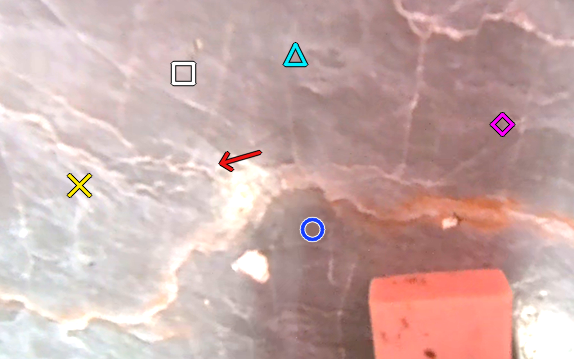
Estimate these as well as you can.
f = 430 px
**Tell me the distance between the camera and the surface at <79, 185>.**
3.6 inches or so.

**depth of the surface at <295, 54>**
I'd estimate 2.9 inches.

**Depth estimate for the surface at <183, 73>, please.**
Its depth is about 3.1 inches.

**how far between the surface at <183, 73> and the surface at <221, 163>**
I get 0.6 inches.

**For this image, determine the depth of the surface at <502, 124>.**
The surface at <502, 124> sits about 2.7 inches away.

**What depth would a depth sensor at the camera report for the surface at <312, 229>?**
Roughly 3.3 inches.

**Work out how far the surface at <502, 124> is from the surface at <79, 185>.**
Straight line: 3.0 inches.

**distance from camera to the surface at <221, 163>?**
The camera is 3.3 inches from the surface at <221, 163>.

